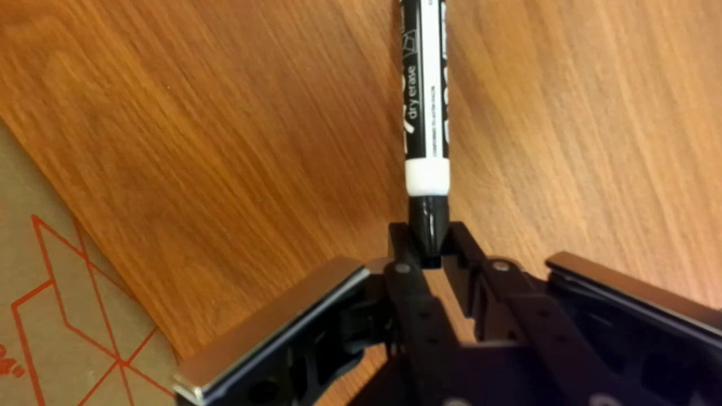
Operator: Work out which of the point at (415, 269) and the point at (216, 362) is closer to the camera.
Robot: The point at (216, 362)
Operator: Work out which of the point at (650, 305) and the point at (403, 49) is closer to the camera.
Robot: The point at (650, 305)
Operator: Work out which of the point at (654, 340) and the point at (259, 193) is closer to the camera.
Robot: The point at (654, 340)
